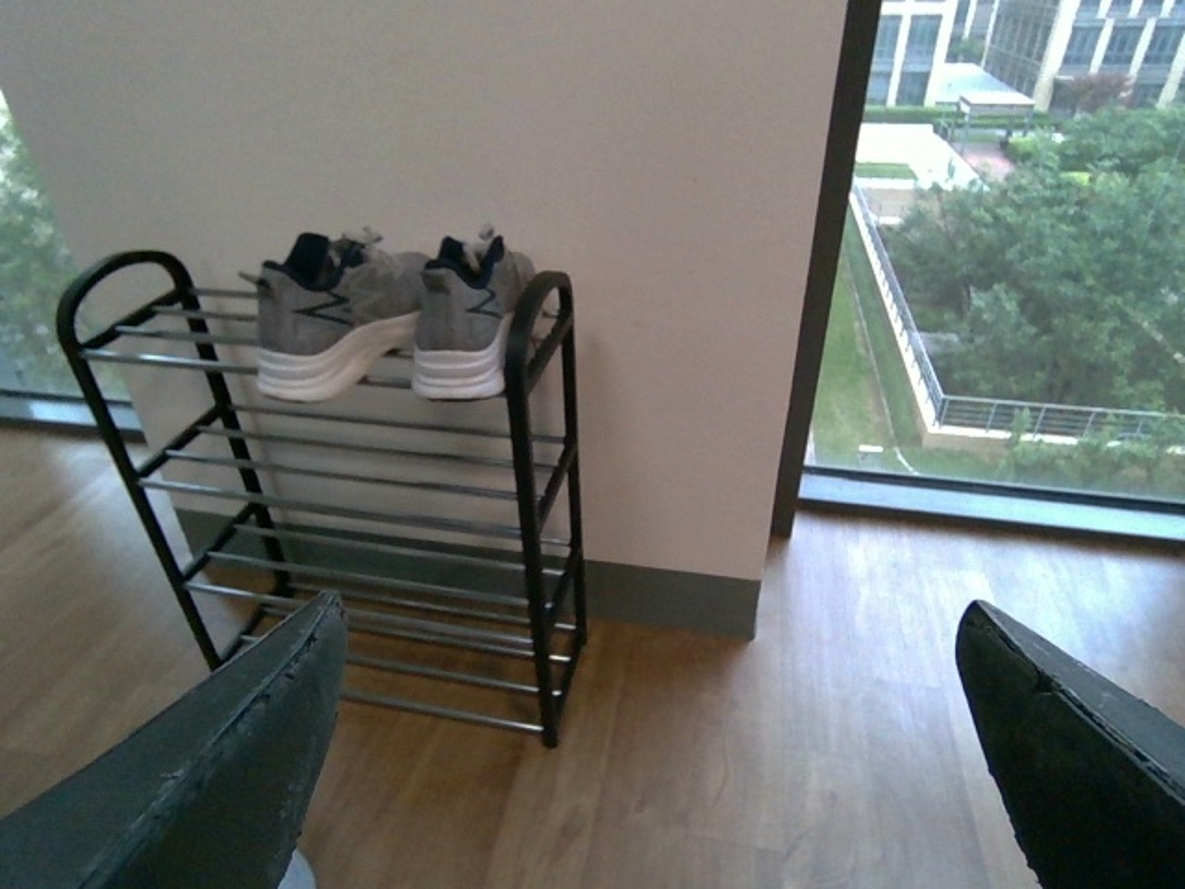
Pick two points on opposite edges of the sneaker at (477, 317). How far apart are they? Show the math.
True size ≈ 6.6 cm
Endpoints: (424, 303), (508, 326)
Size in pixels = sqrt((508 - 424)^2 + (326 - 303)^2) = 87 px
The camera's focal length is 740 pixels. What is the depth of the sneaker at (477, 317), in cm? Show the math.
Depth = focal length * true size / size in pixels = 740 * 6.6 / 87 = 56.1 cm
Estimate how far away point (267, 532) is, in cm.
99.8
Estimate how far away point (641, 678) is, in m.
0.93
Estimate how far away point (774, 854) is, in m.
0.76
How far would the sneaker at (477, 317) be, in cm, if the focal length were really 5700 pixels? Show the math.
Depth = focal length * true size / size in pixels = 5700 * 6.6 / 87 = 432.4 cm
